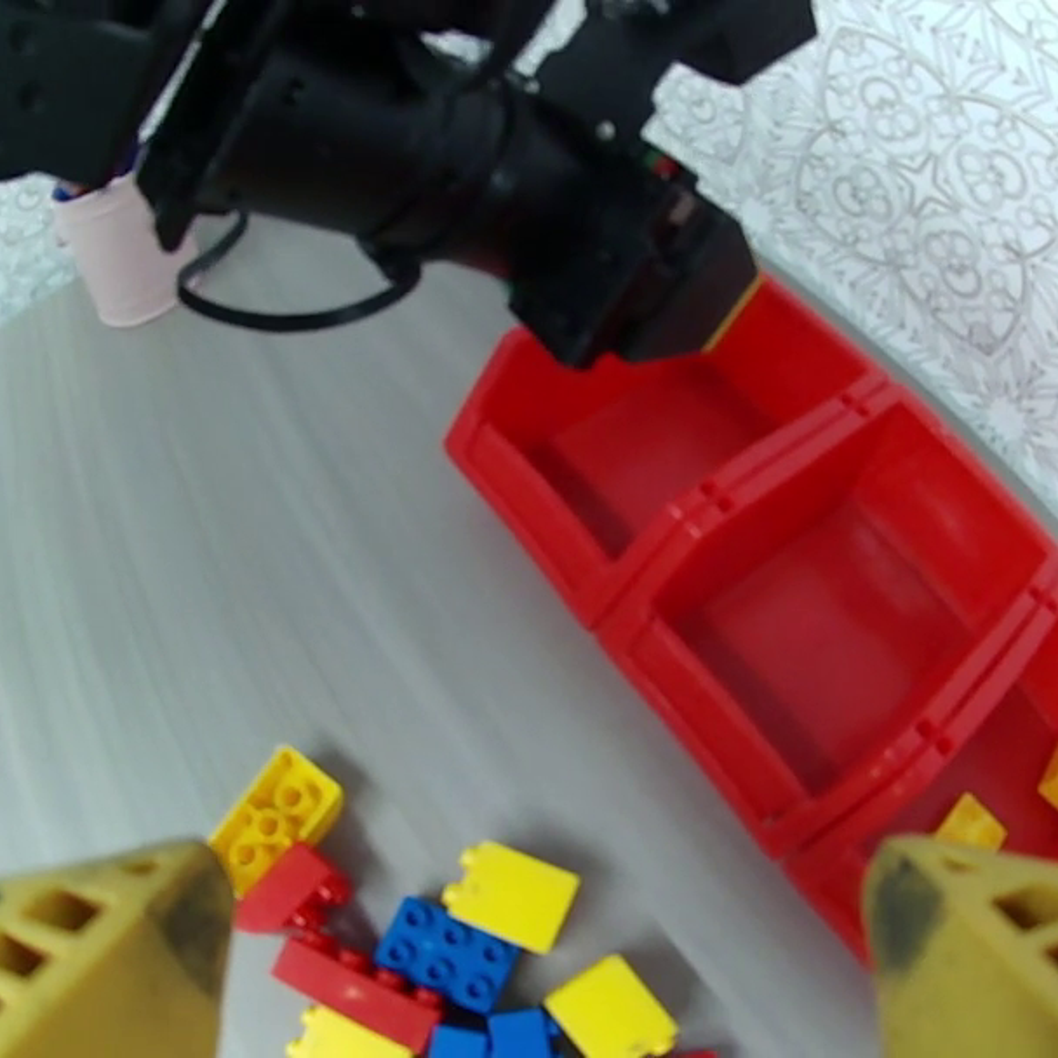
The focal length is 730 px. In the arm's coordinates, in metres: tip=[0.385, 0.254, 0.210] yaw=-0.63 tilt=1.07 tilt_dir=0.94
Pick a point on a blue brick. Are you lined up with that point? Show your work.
Blue brick: at (455, 961)
Going straight down, the gripper lands at: (557, 938)
Error right in the picture ≈ -0.037 m
Error up in the picture ≈ -0.010 m
Picture right, in the arm's axes = (cos(yaw), sin(yaw)) = (cos(-0.63), sin(-0.63)) = (0.808, -0.589)
Picture up, in the arm's axes = (-sin(yaw), cos(yaw)) = (0.589, 0.808)
Move = error right × picture right + error up × picture up = -0.037 × (0.808, -0.589) + (-0.010) × (0.589, 0.808) = (-0.036, 0.014) m
Goal = tip + move = (0.385, 0.254) + (-0.036, 0.014) = (0.349, 0.268) m
Distance to move = √((-0.036)² + 0.014²) = 0.039 m
Lined up (within 0.02 m)? 0.039 ≥ 0.02, so no
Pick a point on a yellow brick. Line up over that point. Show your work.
Yellow brick: at (512, 895)
Going straight down, the gripper lands at: (557, 938)
Error right in the picture ≈ -0.016 m
Error up in the picture ≈ 0.017 m
Picture right, in the arm's axes = (cos(yaw), sin(yaw)) = (cos(-0.63), sin(-0.63)) = (0.808, -0.589)
Picture up, in the arm's axes = (-sin(yaw), cos(yaw)) = (0.589, 0.808)
Move = error right × picture right + error up × picture up = -0.016 × (0.808, -0.589) + 0.017 × (0.589, 0.808) = (-0.003, 0.023) m
Goal = tip + move = (0.385, 0.254) + (-0.003, 0.023) = (0.382, 0.277) m
Distance to move = √((-0.003)² + 0.023²) = 0.023 m
Lined up before the move (within 0.02 m)? 0.023 ≥ 0.02, so no
